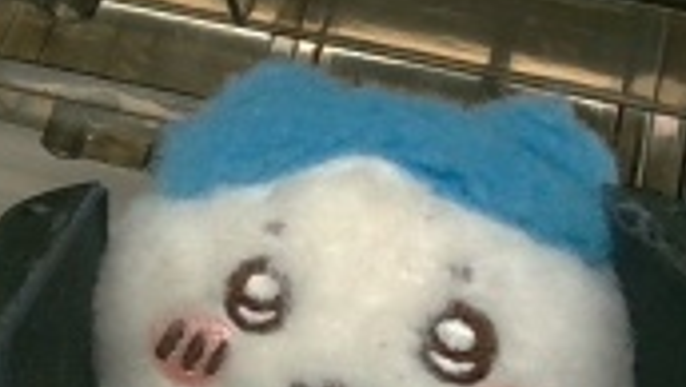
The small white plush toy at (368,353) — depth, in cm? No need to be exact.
Approximately 8 cm.
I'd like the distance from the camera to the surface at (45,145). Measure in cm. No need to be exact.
Approximately 19 cm.
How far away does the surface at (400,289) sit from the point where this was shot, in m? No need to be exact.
Approximately 0.08 m.
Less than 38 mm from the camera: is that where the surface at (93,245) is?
No.
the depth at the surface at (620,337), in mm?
Approximately 86 mm.
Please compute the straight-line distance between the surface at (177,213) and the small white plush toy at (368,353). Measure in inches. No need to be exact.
Approximately 1 in.
